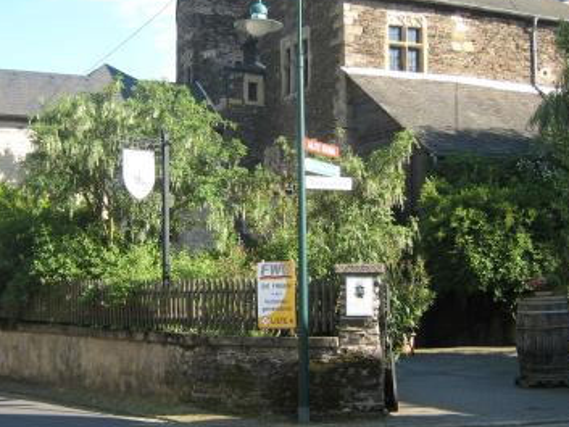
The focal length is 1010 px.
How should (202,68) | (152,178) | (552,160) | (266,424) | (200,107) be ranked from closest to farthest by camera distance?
1. (266,424)
2. (152,178)
3. (200,107)
4. (552,160)
5. (202,68)

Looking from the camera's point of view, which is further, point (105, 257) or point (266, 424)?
point (105, 257)

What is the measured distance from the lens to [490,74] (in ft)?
111

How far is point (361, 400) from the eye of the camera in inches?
562

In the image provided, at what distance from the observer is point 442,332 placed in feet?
89.9

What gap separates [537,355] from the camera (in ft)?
58.0

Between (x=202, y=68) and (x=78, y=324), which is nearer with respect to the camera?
(x=78, y=324)

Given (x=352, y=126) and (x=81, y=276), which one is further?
(x=352, y=126)

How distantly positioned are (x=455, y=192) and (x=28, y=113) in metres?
24.2

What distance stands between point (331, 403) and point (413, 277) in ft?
12.0

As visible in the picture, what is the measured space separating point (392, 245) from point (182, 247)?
4376 mm

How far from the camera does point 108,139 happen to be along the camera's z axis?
1976 cm

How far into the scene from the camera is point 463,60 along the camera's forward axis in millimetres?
33208

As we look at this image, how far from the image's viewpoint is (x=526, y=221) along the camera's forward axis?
84.3 feet

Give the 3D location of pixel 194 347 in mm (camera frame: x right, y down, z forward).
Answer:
(-1388, 2053, 15528)

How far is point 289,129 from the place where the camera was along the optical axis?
33.7 meters

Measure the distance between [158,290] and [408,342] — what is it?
24.8ft

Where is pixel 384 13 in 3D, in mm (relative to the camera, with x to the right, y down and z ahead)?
(3146, -6303, 31854)

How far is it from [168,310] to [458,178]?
12.5 metres

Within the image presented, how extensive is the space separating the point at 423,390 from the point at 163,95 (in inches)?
307

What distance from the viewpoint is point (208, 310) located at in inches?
616

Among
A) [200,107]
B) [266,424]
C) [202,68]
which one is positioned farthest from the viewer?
[202,68]

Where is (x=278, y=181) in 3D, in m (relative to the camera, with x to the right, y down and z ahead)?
(-0.14, -0.70, 21.75)
